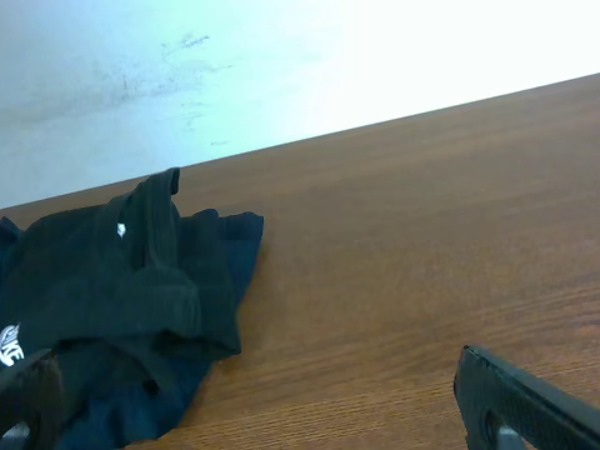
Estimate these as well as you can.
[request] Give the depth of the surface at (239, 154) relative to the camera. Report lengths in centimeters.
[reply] 61.5 centimeters
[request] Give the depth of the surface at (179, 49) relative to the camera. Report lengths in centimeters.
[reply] 52.4 centimeters
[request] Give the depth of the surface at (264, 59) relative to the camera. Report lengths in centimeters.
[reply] 55.0 centimeters
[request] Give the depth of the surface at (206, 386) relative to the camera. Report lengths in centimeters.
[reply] 28.9 centimeters
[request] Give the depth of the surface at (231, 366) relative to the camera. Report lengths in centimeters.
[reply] 30.1 centimeters
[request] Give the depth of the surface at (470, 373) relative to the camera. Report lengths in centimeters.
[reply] 9.4 centimeters
